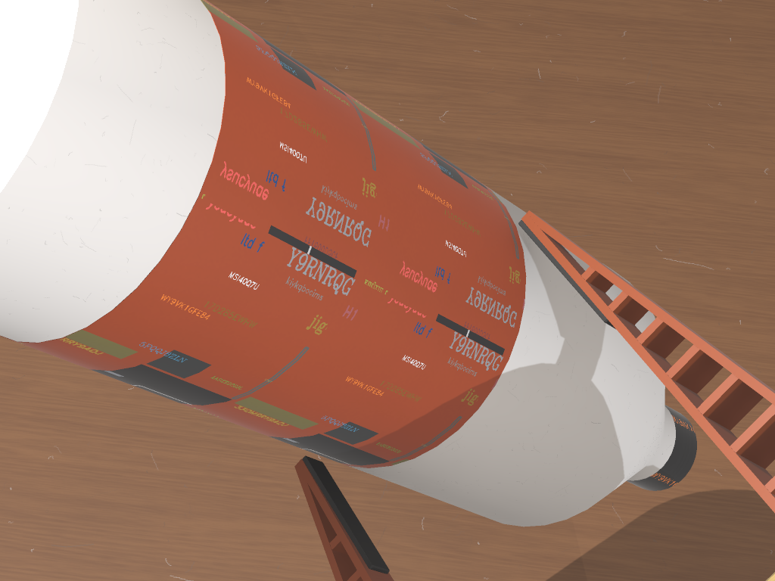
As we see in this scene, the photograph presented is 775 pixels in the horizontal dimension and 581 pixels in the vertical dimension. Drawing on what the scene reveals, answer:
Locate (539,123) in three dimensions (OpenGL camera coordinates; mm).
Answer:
(79, 87, -775)

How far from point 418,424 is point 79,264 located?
0.117m

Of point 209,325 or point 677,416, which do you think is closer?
point 209,325

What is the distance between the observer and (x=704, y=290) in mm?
707

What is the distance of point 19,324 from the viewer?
12.21 inches

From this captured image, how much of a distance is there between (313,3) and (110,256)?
0.556m

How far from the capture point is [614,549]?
0.618 meters

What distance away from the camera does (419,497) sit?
0.632 m

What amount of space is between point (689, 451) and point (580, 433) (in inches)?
4.38

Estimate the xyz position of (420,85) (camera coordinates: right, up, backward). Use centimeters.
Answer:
(1.7, 10.9, -79.2)

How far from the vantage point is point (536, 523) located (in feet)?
1.493

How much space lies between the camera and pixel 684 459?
0.515 m

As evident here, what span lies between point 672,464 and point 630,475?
0.170 ft

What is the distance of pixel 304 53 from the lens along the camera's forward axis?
2.643 ft

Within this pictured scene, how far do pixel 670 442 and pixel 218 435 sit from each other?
0.222m

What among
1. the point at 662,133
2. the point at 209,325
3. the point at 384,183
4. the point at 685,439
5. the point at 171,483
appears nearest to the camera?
the point at 209,325

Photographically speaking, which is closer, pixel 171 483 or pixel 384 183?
pixel 384 183

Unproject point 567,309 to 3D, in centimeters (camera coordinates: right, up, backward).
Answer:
(4.9, -0.5, -40.7)

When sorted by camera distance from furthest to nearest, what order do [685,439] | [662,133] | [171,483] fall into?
[662,133], [171,483], [685,439]

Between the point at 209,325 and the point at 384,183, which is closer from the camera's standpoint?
the point at 209,325

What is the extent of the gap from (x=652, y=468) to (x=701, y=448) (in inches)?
5.99

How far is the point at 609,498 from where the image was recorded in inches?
24.93

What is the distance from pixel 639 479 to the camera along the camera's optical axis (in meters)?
0.512
